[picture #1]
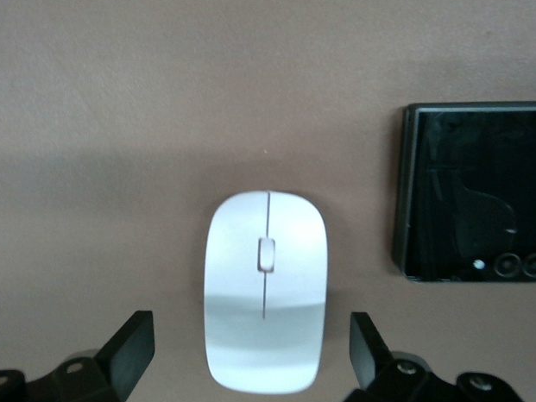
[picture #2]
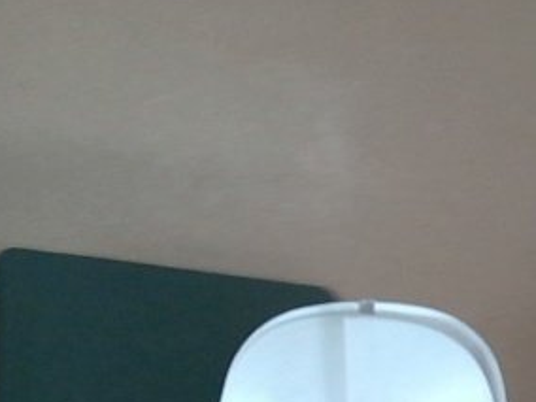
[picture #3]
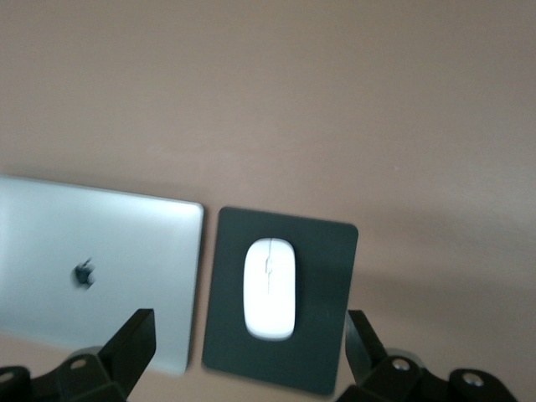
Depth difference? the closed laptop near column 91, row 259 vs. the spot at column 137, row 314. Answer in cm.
26.4
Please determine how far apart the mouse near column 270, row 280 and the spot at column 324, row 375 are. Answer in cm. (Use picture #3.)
13.2
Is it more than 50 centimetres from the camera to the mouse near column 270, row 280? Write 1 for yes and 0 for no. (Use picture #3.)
0
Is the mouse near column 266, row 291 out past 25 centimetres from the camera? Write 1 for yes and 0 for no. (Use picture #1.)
0
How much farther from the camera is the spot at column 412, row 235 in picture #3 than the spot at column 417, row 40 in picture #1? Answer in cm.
20.7
